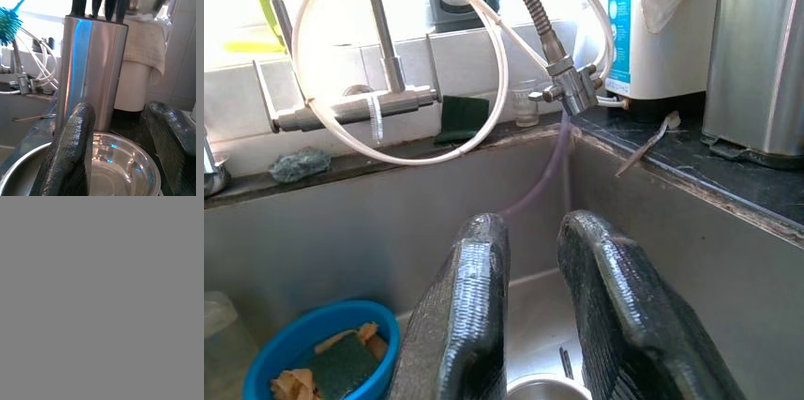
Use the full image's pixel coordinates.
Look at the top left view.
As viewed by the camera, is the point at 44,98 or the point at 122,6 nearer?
the point at 122,6

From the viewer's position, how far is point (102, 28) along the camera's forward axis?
10.25 inches

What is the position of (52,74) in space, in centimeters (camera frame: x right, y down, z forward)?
(-12.7, -6.6, 45.3)

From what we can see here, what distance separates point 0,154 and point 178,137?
26.76 inches

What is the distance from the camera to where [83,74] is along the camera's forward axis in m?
0.286

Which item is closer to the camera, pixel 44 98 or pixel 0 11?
pixel 0 11

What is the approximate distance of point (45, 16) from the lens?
21.82 inches

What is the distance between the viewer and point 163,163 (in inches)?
2.94

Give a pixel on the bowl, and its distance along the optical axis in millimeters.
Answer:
(119, 167), 256 millimeters

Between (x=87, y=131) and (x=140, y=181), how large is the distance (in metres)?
0.197

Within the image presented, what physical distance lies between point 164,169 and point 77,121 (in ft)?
0.153

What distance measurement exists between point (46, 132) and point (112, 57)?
0.215 metres

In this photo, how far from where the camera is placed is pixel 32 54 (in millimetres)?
501

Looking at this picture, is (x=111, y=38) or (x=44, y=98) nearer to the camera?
(x=111, y=38)

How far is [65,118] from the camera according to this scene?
12.66 inches

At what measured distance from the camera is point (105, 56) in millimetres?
273

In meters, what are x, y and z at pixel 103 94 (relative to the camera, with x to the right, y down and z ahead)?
(0.009, -0.007, 0.295)

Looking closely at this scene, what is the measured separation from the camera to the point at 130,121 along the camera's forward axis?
0.455 metres
